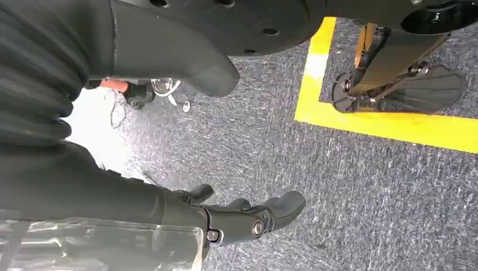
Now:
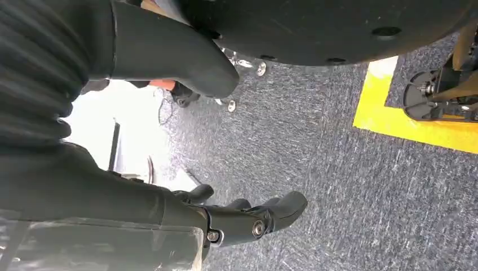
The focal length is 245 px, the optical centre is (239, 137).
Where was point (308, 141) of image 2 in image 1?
[257, 135]
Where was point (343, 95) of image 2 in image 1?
[285, 93]
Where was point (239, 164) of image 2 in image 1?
[195, 161]
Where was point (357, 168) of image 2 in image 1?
[299, 156]
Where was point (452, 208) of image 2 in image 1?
[369, 182]
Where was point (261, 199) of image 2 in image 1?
[217, 193]
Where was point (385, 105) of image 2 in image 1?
[319, 100]
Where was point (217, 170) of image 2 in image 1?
[174, 170]
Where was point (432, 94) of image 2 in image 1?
[349, 89]
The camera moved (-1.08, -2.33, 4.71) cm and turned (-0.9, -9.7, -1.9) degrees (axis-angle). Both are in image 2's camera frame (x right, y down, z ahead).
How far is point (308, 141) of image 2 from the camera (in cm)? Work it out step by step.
Match in image 1: (257, 135)
Lens distortion: small
Corrected for the turn = (257, 135) rotated by (0.9, 9.7, 1.9) degrees = (300, 132)
Parallax in y = 132 - 141 = -9 px, too small to triangulate
Estimated depth ≈ 67.1 cm
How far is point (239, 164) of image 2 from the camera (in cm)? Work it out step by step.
Match in image 1: (195, 161)
Lens distortion: small
Corrected for the turn = (195, 161) rotated by (0.9, 9.7, 1.9) degrees = (236, 156)
Parallax in y = 156 - 164 = -8 px, too small to triangulate
Estimated depth ≈ 91.6 cm
